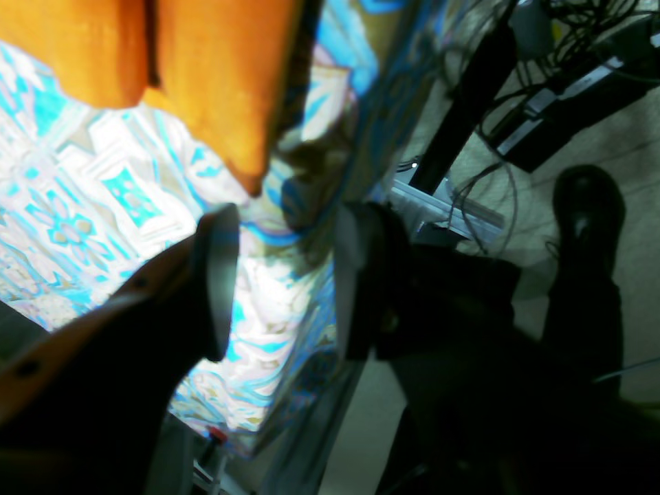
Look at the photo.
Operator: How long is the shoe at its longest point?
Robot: I'd put the shoe at 19.9 cm.
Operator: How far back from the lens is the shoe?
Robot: 73.0 cm.
